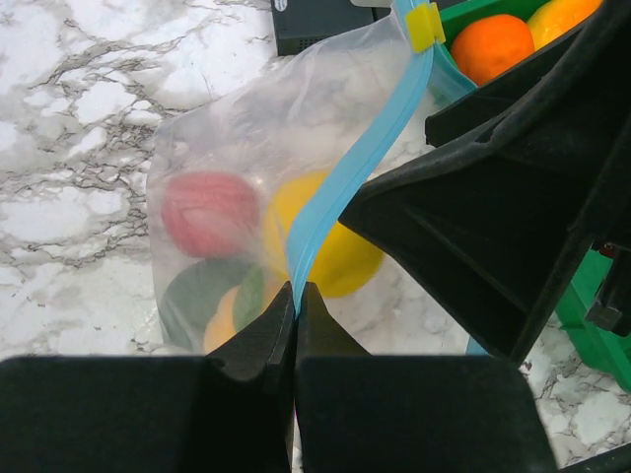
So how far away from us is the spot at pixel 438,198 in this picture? 10.9 cm
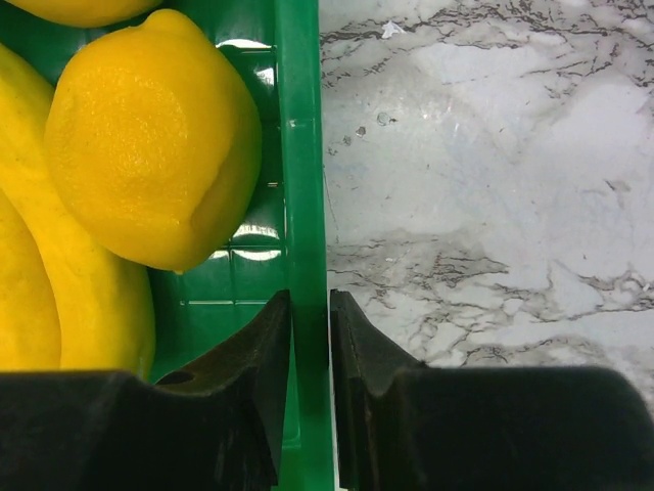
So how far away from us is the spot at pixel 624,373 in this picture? 22.9 cm
